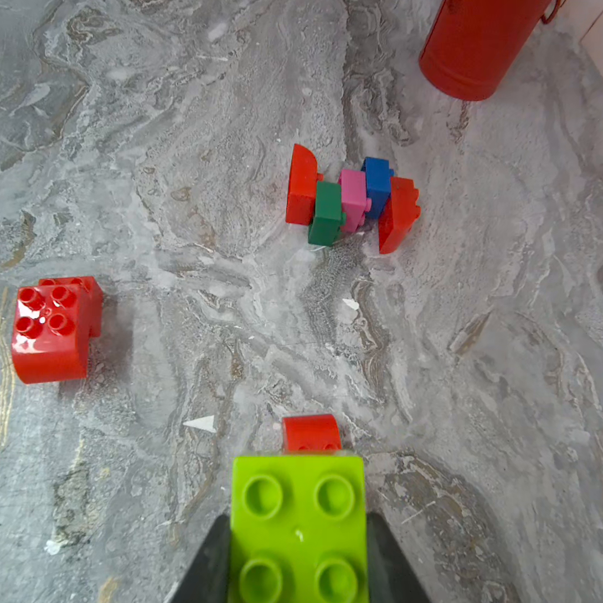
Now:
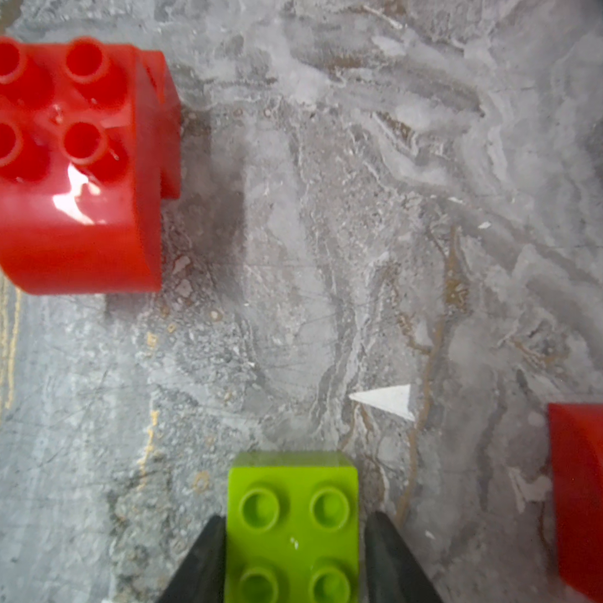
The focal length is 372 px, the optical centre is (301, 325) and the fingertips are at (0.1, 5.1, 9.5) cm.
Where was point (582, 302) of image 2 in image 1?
[299, 369]
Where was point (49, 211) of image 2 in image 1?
[39, 347]
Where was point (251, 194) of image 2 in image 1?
[136, 331]
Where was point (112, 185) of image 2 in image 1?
[67, 335]
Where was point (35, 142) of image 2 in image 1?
[38, 322]
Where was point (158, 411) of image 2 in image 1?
[83, 439]
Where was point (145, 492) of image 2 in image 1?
[74, 481]
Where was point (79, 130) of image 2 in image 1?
[56, 317]
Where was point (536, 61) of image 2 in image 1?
[276, 262]
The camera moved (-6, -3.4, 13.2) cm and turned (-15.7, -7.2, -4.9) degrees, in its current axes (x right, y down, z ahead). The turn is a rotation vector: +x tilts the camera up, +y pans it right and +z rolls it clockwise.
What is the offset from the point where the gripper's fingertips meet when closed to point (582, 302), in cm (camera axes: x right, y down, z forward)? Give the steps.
Match in image 1: (299, 369)
Lens distortion: small
Corrected for the turn = (299, 369) rotated by (15.7, 7.2, 4.9) degrees = (347, 268)
Shift in x = 347 - 582 = -235 px
Pixels from centre = 347 - 301 = 46 px
Depth = (focal length · move right - pixels from centre · move ahead) / shift = (372 · (-6) - 46 · 13.2) / (-235) = (-2232 - 607.2) / (-235) = -2839.2 / (-235) = 12.1 cm
Right of the camera = (x - centre x) · depth / focal length = (582 - 301) · 12.1 / 372 = 9.1 cm
Down from the camera = (y - centre y) · depth / focal length = (302 - 325) · 12.1 / 372 = -0.7 cm
Offset = (right, down, depth) - fingertips = (9.1, -0.7, 12.1) - (0.1, 5.1, 9.5) = (9.0, -5.8, 2.6) cm
Would the fingertips close on that exact spot? no
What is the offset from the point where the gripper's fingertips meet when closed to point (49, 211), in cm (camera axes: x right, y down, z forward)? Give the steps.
Match in image 1: (39, 347)
Lens distortion: small
Corrected for the turn = (39, 347) rotated by (15.7, 7.2, 4.9) degrees = (101, 226)
Shift in x = 101 - 49 = 52 px
Pixels from centre = 101 - 301 = -200 px
Depth = (focal length · move right - pixels from centre · move ahead) / shift = (372 · (-6) - (-200) · 13.2) / 52 = (-2232 - (-2640)) / 52 = 408 / 52 = 7.8 cm
Right of the camera ≈ -5.2 cm
Down from the camera ≈ -2.2 cm
Offset = (right, down, depth) - fingertips = (-5.2, -2.2, 7.8) - (0.1, 5.1, 9.5) = (-5.3, -7.3, -1.7) cm
Would the fingertips close on that exact spot? no
